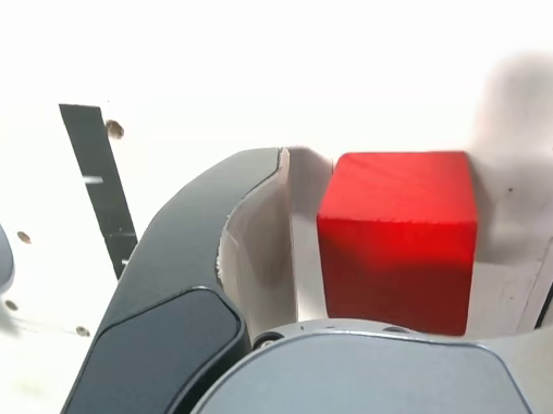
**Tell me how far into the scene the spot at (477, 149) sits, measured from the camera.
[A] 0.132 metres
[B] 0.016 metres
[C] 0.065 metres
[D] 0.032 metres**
[A]

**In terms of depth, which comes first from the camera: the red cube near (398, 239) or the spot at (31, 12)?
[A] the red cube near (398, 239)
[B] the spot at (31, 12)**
[A]

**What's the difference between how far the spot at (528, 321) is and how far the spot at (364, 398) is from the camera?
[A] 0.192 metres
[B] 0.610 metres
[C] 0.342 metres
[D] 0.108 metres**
[D]

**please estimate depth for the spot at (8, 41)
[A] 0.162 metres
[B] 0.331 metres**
[A]

